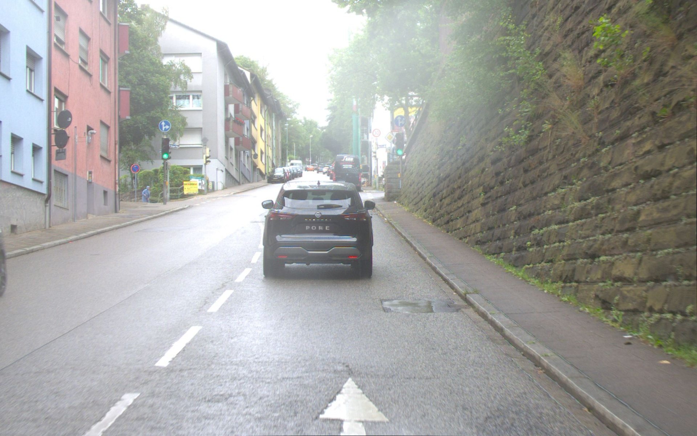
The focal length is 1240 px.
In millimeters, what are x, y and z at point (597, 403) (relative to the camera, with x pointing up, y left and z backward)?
(-1326, -1771, -8767)

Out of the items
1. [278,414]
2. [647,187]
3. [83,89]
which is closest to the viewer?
[278,414]

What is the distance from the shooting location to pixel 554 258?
1802cm

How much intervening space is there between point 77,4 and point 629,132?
30968 millimetres

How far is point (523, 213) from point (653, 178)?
8.78m

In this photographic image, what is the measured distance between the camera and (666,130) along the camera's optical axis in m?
12.8

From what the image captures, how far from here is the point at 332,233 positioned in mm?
19697

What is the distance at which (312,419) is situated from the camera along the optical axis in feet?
27.4

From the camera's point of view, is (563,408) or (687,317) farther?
(687,317)

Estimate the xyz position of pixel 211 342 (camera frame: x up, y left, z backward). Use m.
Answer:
(-1.28, 1.35, -12.49)

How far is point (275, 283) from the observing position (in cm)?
1951

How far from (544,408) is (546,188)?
1096 cm

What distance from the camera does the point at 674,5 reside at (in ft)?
44.4

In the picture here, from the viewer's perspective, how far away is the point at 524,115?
22807mm

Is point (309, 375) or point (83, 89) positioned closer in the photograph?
point (309, 375)

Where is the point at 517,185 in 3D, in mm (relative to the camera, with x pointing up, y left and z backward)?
(522, -3187, -23179)

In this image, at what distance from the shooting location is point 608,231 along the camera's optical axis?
1466 cm

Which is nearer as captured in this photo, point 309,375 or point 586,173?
point 309,375

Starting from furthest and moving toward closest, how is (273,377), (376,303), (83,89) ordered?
(83,89)
(376,303)
(273,377)

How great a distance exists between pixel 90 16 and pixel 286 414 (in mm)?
37353

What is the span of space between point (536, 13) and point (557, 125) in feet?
20.0

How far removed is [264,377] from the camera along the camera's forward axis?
33.6ft

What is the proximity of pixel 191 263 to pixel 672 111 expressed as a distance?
41.7 feet
